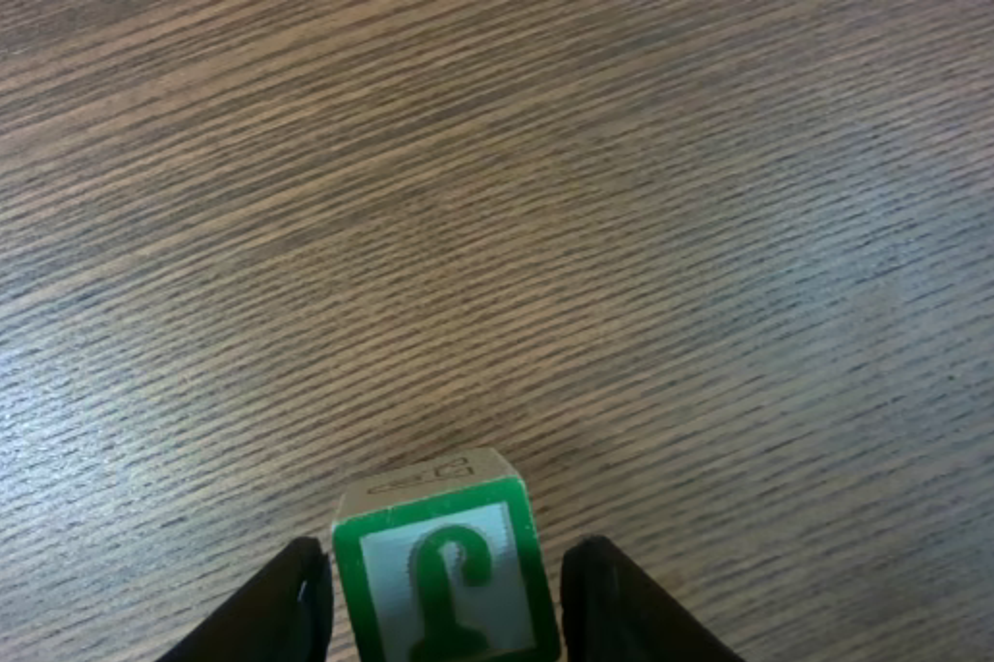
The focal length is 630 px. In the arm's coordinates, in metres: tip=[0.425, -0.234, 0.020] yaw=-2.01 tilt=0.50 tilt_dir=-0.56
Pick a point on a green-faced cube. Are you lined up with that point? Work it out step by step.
Green-faced cube: at (431, 531)
Going straight down, the gripper lands at: (452, 570)
Gap right in the image ~ -0.003 m
Gap up in the image ~ 0.007 m
Image right, in the arm's axes = (cos(yaw), sin(yaw)) = (cos(-2.01), sin(-2.01)) = (-0.425, -0.905)
Image up, in the arm's axes = (-sin(yaw), cos(yaw)) = (0.905, -0.425)
Move = gap right * image right + gap up * image up = -0.003 * (-0.425, -0.905) + 0.007 * (0.905, -0.425) = (0.008, 0.000) m
Goal = tip + move = (0.425, -0.234) + (0.008, 0.000) = (0.433, -0.234) m
Length of the move = sqrt(0.008**2 + 0.000**2) = 0.008 m
Lined up (within 0.02 m)? 0.008 < 0.02, so yes
